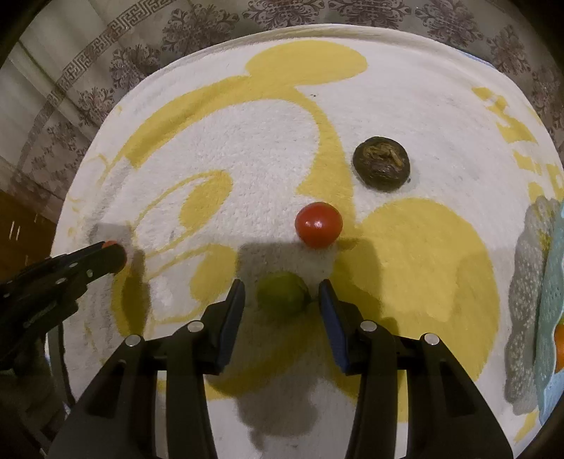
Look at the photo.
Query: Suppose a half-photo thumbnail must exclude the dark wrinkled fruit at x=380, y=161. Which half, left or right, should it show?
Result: left
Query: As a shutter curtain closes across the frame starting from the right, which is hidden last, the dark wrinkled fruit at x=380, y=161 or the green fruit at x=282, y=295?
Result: the green fruit
